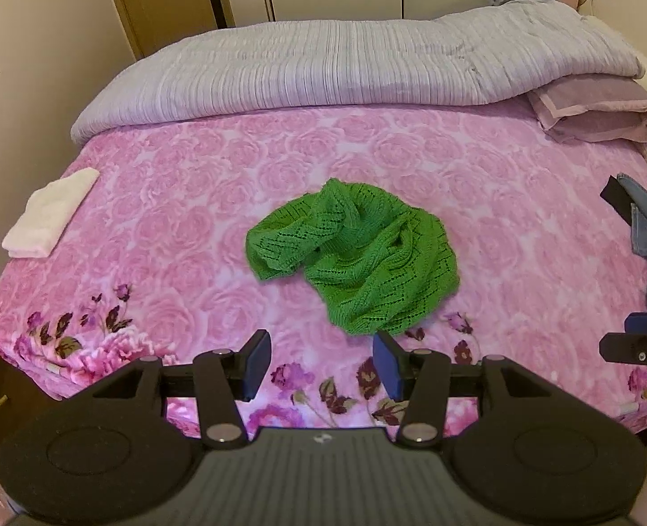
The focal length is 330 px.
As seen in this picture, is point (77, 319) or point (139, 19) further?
point (139, 19)

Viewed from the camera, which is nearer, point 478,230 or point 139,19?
point 478,230

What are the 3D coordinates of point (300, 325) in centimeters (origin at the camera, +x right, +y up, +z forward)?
(-3.7, -10.0, 52.6)

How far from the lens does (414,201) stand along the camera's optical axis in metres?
0.656

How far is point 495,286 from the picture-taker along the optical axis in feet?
1.729

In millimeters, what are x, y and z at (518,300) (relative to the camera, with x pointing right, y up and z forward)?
(337, -67, 506)

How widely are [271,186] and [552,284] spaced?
61.4 cm

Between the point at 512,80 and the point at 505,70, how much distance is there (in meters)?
0.036

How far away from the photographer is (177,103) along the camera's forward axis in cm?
85.5

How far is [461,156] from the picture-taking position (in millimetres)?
722

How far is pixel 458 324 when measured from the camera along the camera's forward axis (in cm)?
49.6

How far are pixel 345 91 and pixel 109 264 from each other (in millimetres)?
727

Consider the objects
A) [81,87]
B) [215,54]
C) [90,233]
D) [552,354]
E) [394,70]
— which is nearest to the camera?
[552,354]

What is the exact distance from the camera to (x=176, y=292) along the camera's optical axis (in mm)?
574

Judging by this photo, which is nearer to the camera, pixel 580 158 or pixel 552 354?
pixel 552 354

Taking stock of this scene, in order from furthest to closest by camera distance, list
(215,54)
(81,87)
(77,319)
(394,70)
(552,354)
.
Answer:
(81,87) > (215,54) > (394,70) > (77,319) > (552,354)

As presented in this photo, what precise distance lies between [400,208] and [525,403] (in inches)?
18.24

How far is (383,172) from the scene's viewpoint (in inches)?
28.06

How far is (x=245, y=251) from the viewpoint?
0.618m

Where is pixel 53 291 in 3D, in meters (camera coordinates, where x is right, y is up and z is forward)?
(-0.619, -0.069, 0.576)

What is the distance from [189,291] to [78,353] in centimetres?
26.8

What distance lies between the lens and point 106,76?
1.646m

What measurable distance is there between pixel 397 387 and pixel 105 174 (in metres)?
1.008
